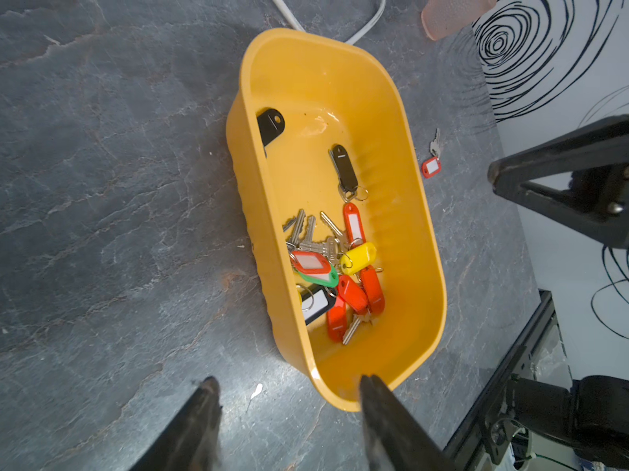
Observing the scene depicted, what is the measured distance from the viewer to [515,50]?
1.904 feet

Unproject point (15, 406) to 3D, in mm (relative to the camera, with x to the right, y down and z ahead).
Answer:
(-152, 82, 119)

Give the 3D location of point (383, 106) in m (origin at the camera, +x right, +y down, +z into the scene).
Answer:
(0.062, -0.112, 0.252)

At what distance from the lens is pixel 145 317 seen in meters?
0.158

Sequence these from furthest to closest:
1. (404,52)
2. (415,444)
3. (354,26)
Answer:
(404,52) > (354,26) > (415,444)

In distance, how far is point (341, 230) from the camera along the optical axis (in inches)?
10.49

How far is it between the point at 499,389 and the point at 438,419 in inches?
5.97

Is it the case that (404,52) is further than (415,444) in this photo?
Yes

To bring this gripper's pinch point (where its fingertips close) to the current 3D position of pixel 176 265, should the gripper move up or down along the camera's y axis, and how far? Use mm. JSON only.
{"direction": "up", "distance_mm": 32}

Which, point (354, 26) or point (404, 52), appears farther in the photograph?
point (404, 52)

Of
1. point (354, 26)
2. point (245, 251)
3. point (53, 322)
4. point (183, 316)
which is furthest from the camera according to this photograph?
point (354, 26)

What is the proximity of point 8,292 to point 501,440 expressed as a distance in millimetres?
554

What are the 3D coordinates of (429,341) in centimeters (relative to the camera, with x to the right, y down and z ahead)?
(9.5, 8.4, 23.2)

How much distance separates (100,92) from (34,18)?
4.7 cm

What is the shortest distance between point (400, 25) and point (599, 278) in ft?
1.970

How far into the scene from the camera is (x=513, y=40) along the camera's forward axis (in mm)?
578

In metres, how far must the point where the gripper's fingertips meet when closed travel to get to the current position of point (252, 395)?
0.124

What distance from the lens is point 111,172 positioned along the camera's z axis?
0.157 m

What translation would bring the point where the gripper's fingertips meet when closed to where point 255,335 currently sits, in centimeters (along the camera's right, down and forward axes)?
(-3.8, 2.2, 10.8)

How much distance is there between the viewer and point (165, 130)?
7.08 inches

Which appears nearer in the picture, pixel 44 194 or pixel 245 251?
pixel 44 194

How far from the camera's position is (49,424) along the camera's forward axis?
12.5 cm

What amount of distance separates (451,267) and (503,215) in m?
0.239

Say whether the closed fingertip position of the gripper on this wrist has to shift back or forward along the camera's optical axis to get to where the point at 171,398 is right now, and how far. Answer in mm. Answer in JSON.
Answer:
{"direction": "forward", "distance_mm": 67}

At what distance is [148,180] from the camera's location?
0.169 meters

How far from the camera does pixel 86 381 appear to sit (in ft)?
0.448

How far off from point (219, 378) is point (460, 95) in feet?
1.834
